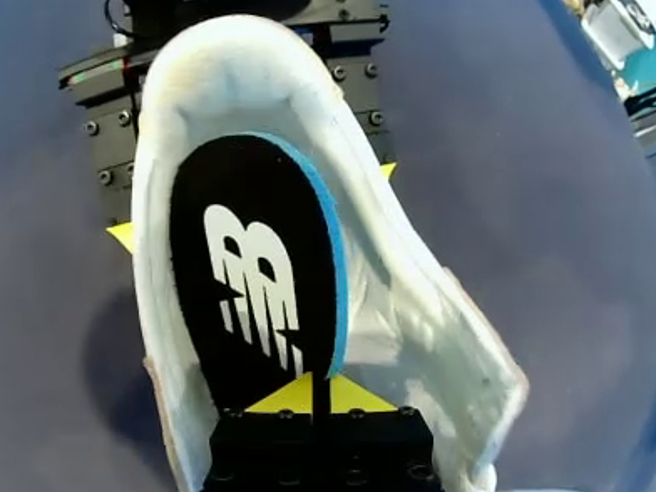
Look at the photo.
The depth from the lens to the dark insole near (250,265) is 10.2 centimetres.
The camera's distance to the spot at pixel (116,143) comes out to 11.3 centimetres.
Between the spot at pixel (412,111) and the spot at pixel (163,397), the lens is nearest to the spot at pixel (163,397).
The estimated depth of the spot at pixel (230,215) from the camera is 9.9 centimetres.
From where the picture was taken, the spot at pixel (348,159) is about 9.9 centimetres away.
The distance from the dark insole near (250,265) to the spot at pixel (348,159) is 4.2 centimetres.
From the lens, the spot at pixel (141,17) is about 10.0 centimetres away.
